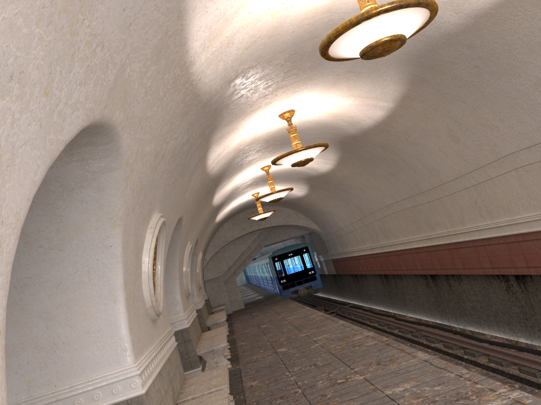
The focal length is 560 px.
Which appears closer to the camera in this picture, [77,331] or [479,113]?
[77,331]

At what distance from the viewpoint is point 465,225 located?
10.8 metres

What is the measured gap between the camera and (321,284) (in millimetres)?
27801

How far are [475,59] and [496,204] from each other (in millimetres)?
3283

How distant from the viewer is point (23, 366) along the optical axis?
4.70 metres

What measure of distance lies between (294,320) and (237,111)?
8.69m

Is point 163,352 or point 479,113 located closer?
point 163,352

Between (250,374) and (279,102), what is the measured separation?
179 inches

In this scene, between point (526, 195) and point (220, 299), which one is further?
point (220, 299)

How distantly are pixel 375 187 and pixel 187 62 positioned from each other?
10148mm

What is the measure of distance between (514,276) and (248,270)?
4662 cm

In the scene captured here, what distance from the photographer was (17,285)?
15.2 ft

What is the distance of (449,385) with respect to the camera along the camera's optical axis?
5740 millimetres

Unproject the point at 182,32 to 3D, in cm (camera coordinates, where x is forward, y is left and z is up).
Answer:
(400, 64, 122)

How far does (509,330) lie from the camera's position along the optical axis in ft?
34.6

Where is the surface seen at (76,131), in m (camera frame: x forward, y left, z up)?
(2.93, 1.02, 0.37)

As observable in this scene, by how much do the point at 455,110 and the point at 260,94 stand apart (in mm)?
2966

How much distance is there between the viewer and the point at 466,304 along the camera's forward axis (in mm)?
12124

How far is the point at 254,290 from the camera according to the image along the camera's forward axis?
40.0 meters

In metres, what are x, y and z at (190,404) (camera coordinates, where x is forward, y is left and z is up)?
(6.06, 0.85, -2.17)

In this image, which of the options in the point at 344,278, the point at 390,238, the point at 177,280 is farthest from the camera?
the point at 344,278

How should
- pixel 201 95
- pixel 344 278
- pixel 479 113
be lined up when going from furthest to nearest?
1. pixel 344 278
2. pixel 479 113
3. pixel 201 95

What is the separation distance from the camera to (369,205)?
15.7 m
